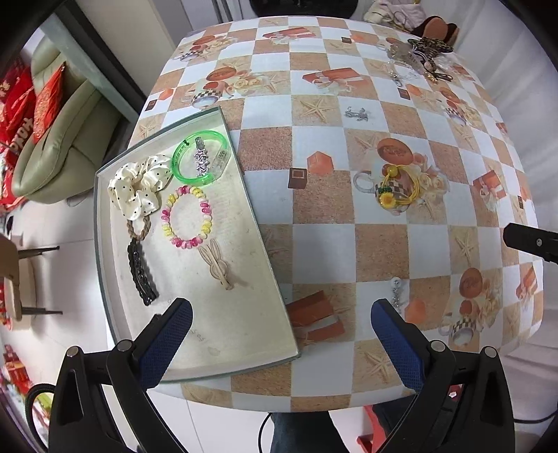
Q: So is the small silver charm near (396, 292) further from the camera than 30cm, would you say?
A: no
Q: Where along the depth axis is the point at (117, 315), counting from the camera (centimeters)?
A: 19.8cm
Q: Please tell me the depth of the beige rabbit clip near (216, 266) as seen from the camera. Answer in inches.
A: 8.5in
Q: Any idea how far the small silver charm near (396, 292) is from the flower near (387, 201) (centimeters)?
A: 10.3cm
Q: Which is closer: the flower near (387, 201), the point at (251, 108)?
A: the flower near (387, 201)
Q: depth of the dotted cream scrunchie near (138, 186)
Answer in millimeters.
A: 218mm
